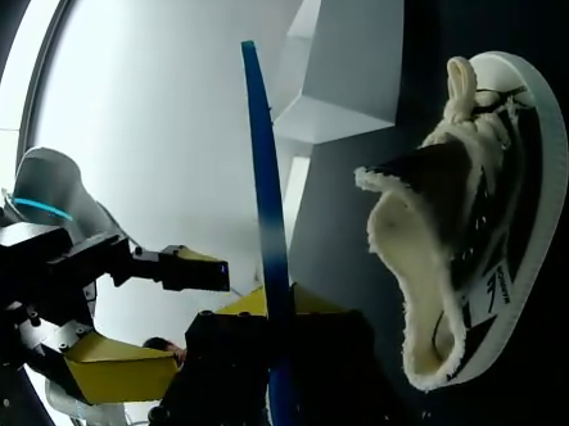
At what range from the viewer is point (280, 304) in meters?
0.087

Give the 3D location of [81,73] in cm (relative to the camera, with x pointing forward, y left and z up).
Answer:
(122.7, 133.7, 87.7)

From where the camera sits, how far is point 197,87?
1391 millimetres

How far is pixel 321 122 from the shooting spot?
0.439 meters

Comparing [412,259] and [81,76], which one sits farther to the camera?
[81,76]

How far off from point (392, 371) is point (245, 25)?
1740mm

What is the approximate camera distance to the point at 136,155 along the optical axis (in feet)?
4.576

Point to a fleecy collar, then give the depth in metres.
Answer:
(411, 272), 0.181 metres

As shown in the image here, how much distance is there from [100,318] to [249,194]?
1360 mm

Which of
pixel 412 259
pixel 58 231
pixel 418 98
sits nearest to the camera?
pixel 58 231

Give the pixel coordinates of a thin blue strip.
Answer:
(262, 180)

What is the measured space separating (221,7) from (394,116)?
157.1 centimetres

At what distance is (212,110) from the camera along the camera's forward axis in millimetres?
1436

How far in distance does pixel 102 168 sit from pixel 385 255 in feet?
5.540

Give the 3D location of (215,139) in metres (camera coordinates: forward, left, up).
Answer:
(1.469, 0.396, 0.417)

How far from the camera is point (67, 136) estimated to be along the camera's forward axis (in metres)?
1.289

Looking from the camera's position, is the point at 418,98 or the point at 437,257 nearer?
the point at 437,257

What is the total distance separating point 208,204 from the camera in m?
1.524

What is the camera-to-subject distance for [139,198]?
142.6 cm
